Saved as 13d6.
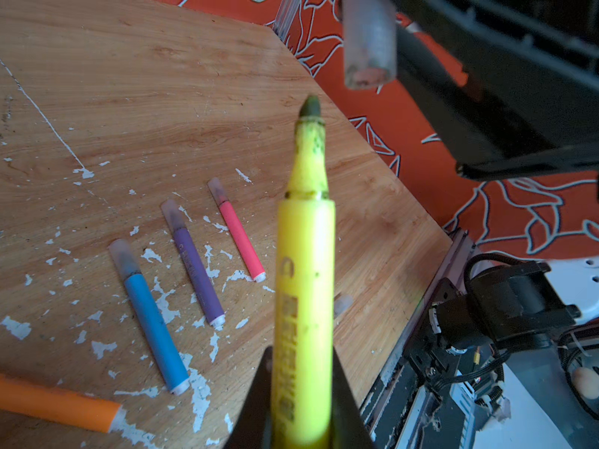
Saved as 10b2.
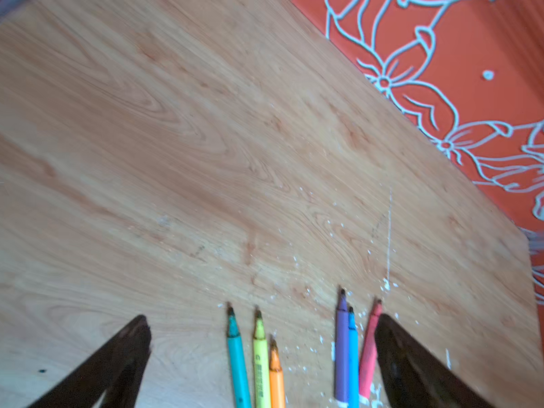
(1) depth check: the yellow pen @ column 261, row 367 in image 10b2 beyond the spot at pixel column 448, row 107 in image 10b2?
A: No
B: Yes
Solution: A
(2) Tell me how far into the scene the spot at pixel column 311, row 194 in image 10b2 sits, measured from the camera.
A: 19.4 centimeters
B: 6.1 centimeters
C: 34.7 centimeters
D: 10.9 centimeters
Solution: C
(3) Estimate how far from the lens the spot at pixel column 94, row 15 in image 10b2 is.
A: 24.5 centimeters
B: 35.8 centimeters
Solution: A
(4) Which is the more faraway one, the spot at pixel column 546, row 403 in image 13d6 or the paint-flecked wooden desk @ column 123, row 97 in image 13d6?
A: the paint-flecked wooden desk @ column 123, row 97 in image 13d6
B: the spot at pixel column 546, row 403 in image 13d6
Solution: B
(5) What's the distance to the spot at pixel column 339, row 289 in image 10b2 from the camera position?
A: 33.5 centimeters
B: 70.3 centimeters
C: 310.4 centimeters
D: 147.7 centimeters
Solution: A
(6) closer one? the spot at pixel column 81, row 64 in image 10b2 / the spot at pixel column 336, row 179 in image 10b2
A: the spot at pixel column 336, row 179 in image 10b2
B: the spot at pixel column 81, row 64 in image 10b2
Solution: B
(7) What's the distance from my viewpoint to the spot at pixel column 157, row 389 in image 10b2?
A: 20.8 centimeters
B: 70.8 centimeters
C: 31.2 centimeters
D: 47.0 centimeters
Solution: A
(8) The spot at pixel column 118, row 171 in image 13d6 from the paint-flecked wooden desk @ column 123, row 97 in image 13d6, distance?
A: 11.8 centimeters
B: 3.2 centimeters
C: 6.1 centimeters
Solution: A
